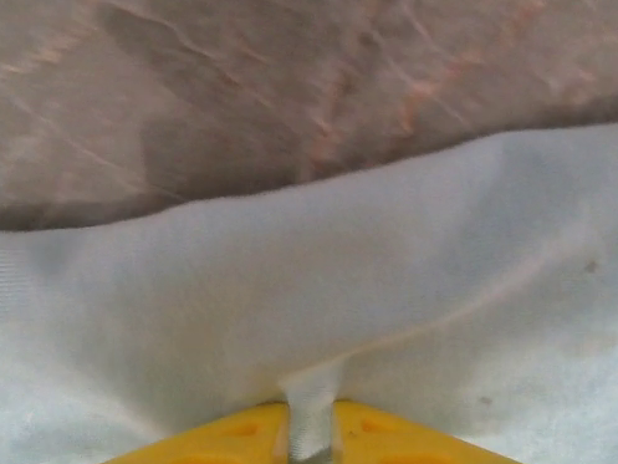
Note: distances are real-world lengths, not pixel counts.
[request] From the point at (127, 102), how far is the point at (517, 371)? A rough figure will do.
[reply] roughly 8 centimetres
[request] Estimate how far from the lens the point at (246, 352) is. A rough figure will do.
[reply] roughly 8 centimetres
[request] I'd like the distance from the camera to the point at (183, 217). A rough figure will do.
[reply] roughly 7 centimetres
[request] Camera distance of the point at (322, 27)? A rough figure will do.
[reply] roughly 6 centimetres
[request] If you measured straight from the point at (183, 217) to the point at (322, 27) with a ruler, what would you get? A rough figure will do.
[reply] roughly 3 centimetres
